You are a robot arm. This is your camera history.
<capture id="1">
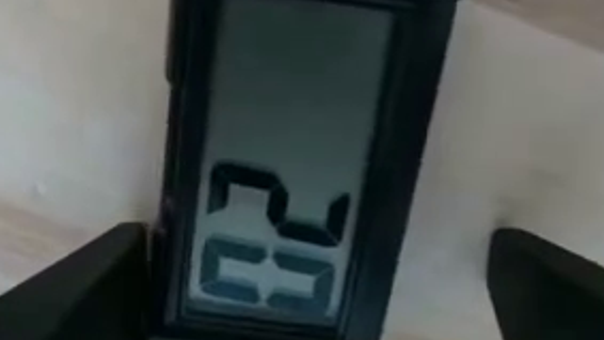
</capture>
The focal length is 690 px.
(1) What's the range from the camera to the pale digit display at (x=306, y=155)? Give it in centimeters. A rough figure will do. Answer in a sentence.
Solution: The z-distance from the camera to the pale digit display at (x=306, y=155) is 10 cm.
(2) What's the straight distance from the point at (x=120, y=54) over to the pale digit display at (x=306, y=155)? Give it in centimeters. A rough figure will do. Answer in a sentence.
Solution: Measured in 3D, the distance from the point at (x=120, y=54) to the pale digit display at (x=306, y=155) is 3 cm.
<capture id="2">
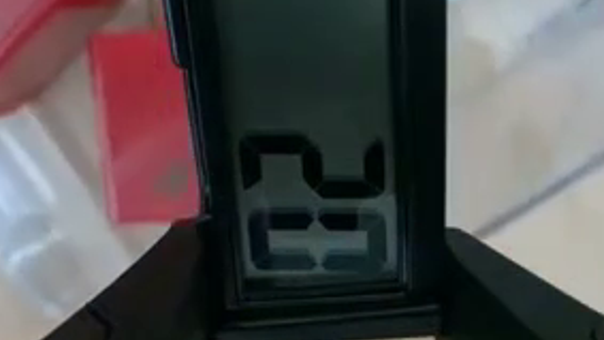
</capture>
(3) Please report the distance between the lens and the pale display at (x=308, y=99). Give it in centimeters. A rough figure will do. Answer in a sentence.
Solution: The range from the camera to the pale display at (x=308, y=99) is 9 cm.
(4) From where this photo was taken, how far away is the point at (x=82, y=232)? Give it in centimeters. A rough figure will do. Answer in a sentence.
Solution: The point at (x=82, y=232) sits 24 cm from the camera.
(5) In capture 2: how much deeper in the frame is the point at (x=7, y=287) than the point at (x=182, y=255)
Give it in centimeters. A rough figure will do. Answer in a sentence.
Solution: With the point at (x=182, y=255) set to zero depth, the point at (x=7, y=287) sits at 16 cm.
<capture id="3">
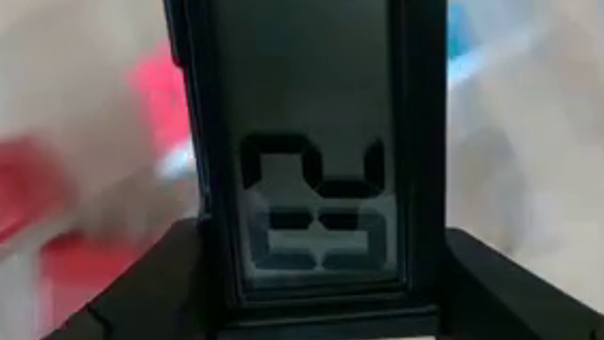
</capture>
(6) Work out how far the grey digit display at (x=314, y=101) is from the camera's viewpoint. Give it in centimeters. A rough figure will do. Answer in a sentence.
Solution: From the viewpoint of this photo, the grey digit display at (x=314, y=101) is 10 cm away.
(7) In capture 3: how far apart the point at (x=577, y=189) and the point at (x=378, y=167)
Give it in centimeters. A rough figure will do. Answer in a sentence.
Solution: Measured in 3D, the distance from the point at (x=577, y=189) to the point at (x=378, y=167) is 16 cm.
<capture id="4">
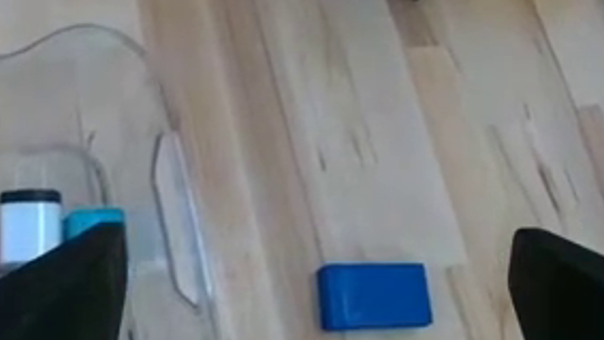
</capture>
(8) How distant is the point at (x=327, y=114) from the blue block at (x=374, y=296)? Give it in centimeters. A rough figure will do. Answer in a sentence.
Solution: In the real scene, the blue block at (x=374, y=296) and the point at (x=327, y=114) are separated by 12 cm, point to point.
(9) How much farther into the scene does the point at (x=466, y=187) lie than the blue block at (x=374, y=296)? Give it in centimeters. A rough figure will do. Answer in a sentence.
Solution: In this image, the point at (x=466, y=187) is behind the blue block at (x=374, y=296) by roughly 7 cm.
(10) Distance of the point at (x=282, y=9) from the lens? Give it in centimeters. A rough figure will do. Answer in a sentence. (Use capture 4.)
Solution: The point at (x=282, y=9) has a depth from the camera of 45 cm.
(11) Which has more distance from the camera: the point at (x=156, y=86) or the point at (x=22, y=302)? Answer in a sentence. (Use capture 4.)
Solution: As for the point at (x=22, y=302) and the point at (x=156, y=86), the farther away is the point at (x=156, y=86).
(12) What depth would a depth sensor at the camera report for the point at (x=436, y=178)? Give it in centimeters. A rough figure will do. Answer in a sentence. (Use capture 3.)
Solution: The range from the camera to the point at (x=436, y=178) is 10 cm.
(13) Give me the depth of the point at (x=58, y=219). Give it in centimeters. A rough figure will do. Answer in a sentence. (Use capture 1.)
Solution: Measured from the camera, the point at (x=58, y=219) is 11 cm away.
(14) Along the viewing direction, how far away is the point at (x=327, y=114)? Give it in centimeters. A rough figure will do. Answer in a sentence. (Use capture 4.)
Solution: The point at (x=327, y=114) lies at roughly 44 cm from the camera.
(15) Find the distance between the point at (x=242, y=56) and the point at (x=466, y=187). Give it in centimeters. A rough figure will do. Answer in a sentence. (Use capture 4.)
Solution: The actual distance between the point at (x=242, y=56) and the point at (x=466, y=187) is close to 17 cm.
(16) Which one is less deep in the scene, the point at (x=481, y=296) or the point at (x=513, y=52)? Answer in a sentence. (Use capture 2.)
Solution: The nearer to the camera, of the point at (x=481, y=296) and the point at (x=513, y=52), is the point at (x=481, y=296).
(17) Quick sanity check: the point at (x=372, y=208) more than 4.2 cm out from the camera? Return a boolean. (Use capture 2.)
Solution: True
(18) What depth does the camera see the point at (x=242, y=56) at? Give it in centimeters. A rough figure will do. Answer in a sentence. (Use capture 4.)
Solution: Looking through the camera, the point at (x=242, y=56) is about 43 cm away.
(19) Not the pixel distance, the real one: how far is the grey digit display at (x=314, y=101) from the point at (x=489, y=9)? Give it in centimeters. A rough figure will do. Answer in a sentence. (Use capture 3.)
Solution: distance from the grey digit display at (x=314, y=101) to the point at (x=489, y=9) is roughly 15 cm
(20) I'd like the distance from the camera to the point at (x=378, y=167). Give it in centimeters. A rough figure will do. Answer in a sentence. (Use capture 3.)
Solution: From the lens, the point at (x=378, y=167) is about 10 cm away.
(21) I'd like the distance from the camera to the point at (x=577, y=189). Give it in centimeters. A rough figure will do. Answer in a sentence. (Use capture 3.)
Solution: Measured from the camera, the point at (x=577, y=189) is 23 cm away.
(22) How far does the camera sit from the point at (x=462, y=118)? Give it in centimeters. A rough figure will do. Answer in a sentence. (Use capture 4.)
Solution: The camera is separated from the point at (x=462, y=118) by 48 cm.
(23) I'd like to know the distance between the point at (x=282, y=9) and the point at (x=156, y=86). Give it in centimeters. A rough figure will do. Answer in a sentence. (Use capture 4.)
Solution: The Euclidean distance from the point at (x=282, y=9) to the point at (x=156, y=86) measures 11 cm.
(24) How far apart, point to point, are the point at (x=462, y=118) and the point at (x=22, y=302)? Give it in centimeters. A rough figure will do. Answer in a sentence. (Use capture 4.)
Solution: The distance from the point at (x=462, y=118) to the point at (x=22, y=302) is 43 cm.
